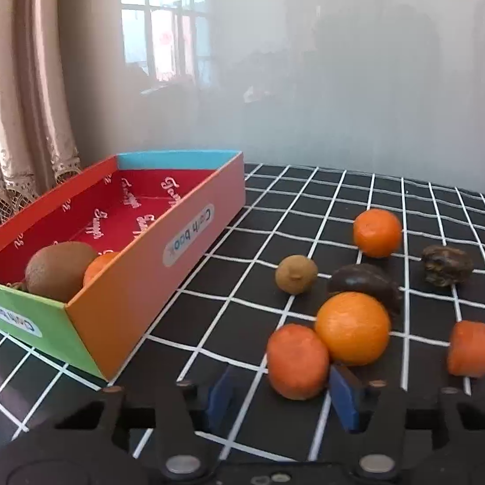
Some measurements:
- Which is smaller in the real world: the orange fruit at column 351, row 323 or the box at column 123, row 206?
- the orange fruit
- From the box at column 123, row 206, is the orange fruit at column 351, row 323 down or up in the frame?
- down
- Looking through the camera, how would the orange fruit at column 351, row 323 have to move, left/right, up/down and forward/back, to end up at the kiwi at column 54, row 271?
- left: 0.186 m / up: 0.029 m / forward: 0.024 m
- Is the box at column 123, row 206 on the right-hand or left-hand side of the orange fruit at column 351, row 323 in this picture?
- left
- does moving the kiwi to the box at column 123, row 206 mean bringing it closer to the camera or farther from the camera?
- farther
